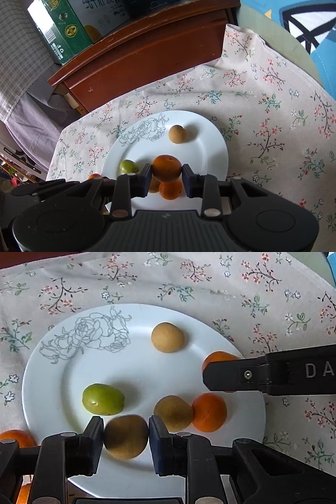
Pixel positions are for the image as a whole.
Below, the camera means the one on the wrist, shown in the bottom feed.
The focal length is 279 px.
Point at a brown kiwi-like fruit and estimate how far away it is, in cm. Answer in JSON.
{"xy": [126, 436], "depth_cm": 13.5}
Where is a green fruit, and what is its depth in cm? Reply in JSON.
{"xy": [102, 398], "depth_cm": 19.7}
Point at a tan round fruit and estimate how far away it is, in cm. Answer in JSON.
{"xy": [167, 337], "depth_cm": 24.8}
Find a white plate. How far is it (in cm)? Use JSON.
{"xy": [50, 382], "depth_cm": 21.4}
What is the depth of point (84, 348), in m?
0.25
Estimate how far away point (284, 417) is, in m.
0.23
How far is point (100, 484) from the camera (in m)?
0.16
